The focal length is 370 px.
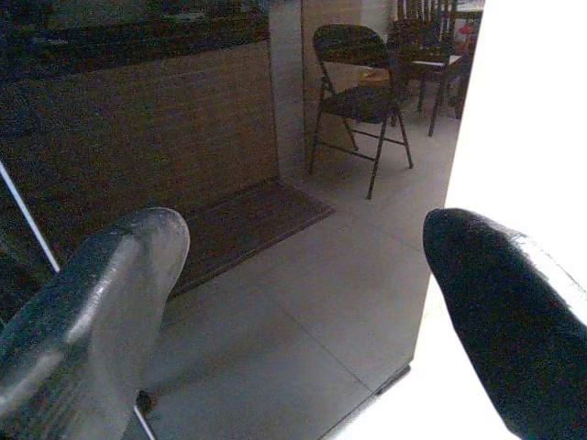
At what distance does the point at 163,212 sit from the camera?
0.296ft

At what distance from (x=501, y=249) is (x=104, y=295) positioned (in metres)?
0.073

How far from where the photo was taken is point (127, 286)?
0.226 feet

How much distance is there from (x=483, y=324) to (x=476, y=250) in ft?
0.049

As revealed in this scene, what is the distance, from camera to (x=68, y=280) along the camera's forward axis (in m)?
0.061

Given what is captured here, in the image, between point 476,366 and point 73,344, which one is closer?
point 73,344

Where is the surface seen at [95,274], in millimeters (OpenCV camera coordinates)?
(-34, 10, 63)

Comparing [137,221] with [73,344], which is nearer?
[73,344]

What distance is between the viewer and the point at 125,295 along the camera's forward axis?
0.068 meters

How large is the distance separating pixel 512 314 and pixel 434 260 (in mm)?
31

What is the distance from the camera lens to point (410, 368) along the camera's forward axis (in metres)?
0.876

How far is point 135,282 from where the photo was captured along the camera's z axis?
7.2 cm

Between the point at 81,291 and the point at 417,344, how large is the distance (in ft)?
2.865

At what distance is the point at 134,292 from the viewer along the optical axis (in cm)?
7.1

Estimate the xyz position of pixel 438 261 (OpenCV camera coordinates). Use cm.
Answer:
(3.6, 1.1, 9.3)

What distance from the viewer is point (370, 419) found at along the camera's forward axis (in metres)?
0.821

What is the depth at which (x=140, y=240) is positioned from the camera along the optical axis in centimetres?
7.6

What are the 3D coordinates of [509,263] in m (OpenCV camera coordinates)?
(0.040, 0.009, 0.069)

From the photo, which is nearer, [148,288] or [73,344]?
[73,344]

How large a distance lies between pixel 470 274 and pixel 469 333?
0.042ft

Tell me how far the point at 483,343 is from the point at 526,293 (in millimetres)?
16
